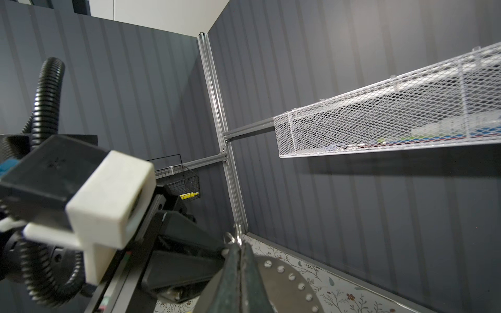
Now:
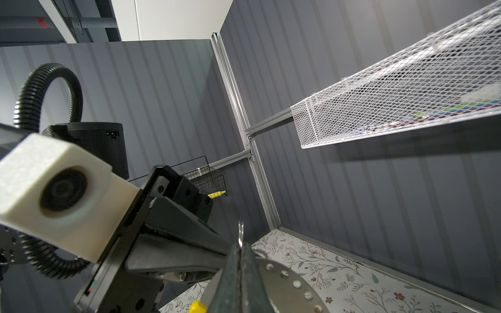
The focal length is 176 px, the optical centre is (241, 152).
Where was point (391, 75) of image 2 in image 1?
[362, 103]
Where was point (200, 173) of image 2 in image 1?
[172, 171]
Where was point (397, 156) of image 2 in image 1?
[358, 173]
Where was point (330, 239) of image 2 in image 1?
[295, 245]
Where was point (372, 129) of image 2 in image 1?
[343, 147]
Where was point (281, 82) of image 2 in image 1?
[264, 92]
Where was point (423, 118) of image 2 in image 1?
[385, 143]
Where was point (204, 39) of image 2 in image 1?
[191, 36]
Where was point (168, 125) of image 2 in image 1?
[142, 117]
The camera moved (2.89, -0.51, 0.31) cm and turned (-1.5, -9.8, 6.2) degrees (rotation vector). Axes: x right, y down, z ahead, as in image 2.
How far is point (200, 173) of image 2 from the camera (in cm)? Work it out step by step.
Match in image 1: (172, 171)
Lens distortion: small
With the camera's turn undone = (172, 171) rotated by (1.5, 9.8, -6.2) degrees = (207, 171)
Disparity in x = 207 − 200 = 7 px, too small to triangulate
Estimated depth ≈ 75.0 cm
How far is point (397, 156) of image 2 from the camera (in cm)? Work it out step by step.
Match in image 1: (358, 173)
Lens distortion: small
With the camera's turn undone = (358, 173) rotated by (1.5, 9.8, -6.2) degrees = (409, 155)
Disparity in x = 409 − 397 = 12 px
Pixels from centre = 409 − 241 = 168 px
Depth = (focal length × move right − pixels from centre × move ahead) ÷ disparity = (176 × 2.89 − 168 × 0.31) ÷ 12 = (508.64 − 52.08) ÷ 12 = 456.56 ÷ 12 = 38.0 cm
